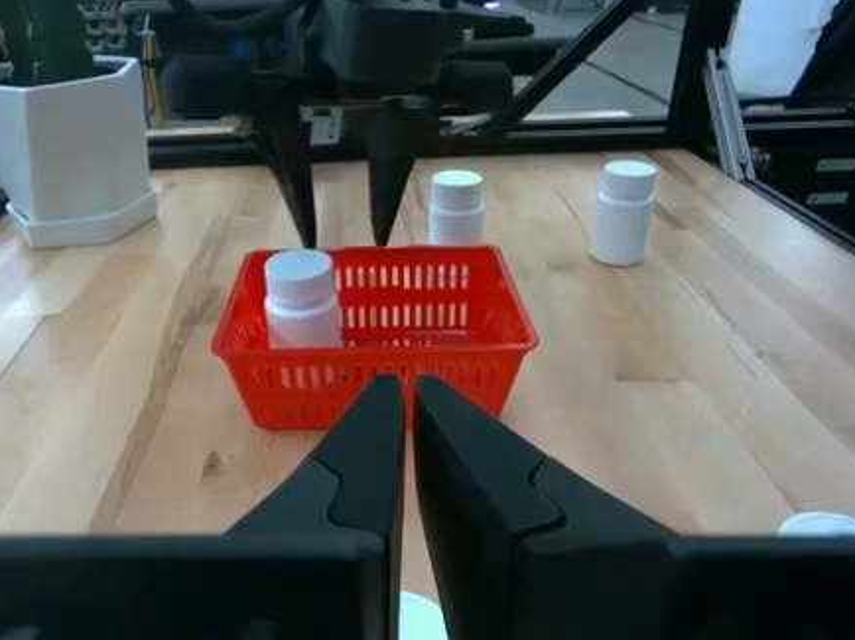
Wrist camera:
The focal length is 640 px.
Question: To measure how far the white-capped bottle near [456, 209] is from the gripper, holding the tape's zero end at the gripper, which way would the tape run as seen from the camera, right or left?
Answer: right

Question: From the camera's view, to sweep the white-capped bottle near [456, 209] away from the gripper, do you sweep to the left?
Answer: no

